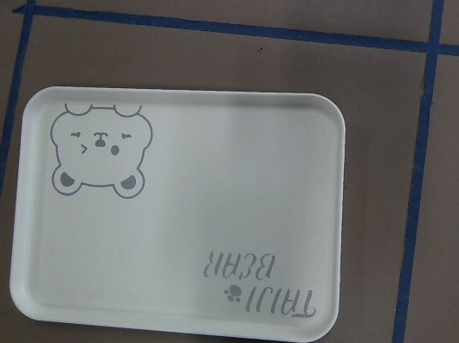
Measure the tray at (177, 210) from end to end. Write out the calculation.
Physical size ≈ 31.1 cm
Endpoints: (17, 206), (340, 219)
Apparent size = √((340 − 17)² + (219 − 206)²) = 323 px
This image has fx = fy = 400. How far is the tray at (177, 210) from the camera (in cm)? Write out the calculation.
Depth = focal length × physical size / apparent size = 400 × 31.1 / 323 = 38.5 cm
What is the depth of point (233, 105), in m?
0.382
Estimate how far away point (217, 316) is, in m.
0.371
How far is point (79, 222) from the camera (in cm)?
38.7
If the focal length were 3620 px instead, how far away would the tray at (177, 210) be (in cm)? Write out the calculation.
Depth = focal length × physical size / apparent size = 3620 × 31.1 / 323 = 348.6 cm
